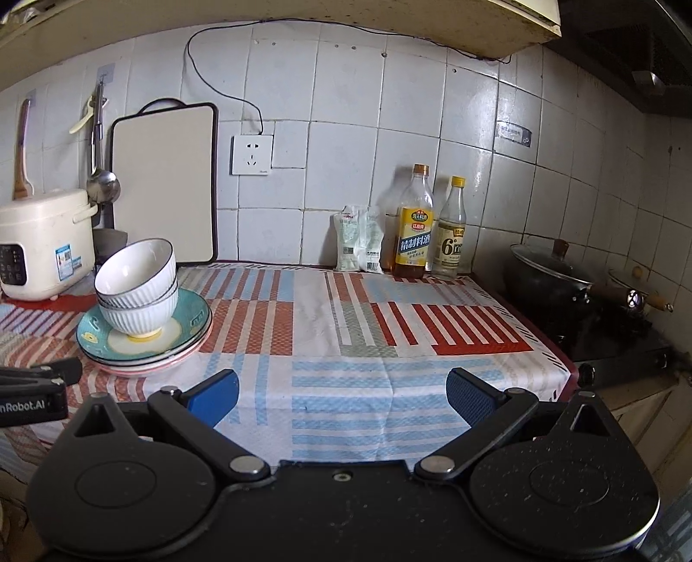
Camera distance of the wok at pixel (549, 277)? 58.7 cm
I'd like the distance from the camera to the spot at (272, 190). 68.8 cm
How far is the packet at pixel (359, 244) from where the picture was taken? 72.2 cm
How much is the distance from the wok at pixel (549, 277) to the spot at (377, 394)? 48.2 cm
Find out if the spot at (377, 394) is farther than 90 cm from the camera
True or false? false
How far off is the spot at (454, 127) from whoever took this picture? 66.2 cm
